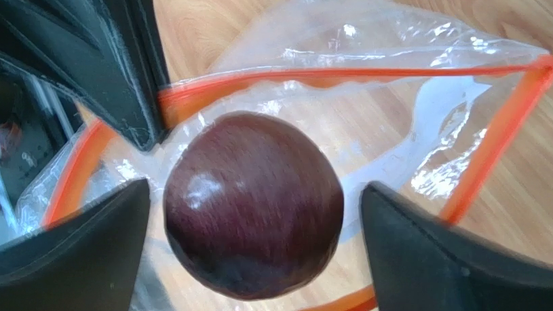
How far is the dark purple fruit at pixel (x=252, y=203) from the end of the gripper fingers?
1. 1.4 cm
2. 2.7 cm
=> 2
